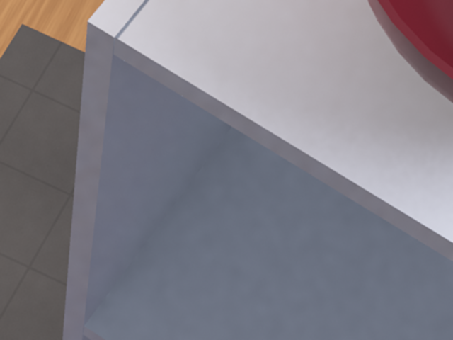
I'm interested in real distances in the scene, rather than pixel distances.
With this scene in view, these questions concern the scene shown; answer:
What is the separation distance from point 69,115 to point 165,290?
35.0cm

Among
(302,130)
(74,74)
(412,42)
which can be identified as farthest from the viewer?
(74,74)

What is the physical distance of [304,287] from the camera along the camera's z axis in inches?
30.01

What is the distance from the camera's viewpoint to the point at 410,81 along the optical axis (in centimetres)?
53.0

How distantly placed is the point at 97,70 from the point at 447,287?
0.28m

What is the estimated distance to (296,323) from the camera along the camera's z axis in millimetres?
753

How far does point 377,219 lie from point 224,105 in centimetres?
27.8

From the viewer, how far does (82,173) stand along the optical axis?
61.6cm

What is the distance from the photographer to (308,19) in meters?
0.54

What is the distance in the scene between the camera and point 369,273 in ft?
2.52

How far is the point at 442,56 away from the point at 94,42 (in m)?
0.11

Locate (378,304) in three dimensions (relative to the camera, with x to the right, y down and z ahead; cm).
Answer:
(7.1, 6.3, 76.3)

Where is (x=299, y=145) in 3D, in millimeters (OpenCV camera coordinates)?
(23, -8, 514)

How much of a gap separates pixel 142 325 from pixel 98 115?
7.66 inches

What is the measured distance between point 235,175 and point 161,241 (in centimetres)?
5.1

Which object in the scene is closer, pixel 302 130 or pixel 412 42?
pixel 412 42

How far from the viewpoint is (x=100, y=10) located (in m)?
0.53

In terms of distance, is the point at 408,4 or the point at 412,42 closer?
the point at 412,42

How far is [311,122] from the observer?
51.9 cm

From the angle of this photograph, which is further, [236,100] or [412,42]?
[236,100]

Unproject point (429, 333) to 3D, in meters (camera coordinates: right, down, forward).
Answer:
(0.094, 0.076, 0.759)

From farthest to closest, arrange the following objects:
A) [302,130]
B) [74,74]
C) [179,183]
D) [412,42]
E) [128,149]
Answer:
[74,74]
[179,183]
[128,149]
[302,130]
[412,42]

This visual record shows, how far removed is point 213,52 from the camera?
0.53m
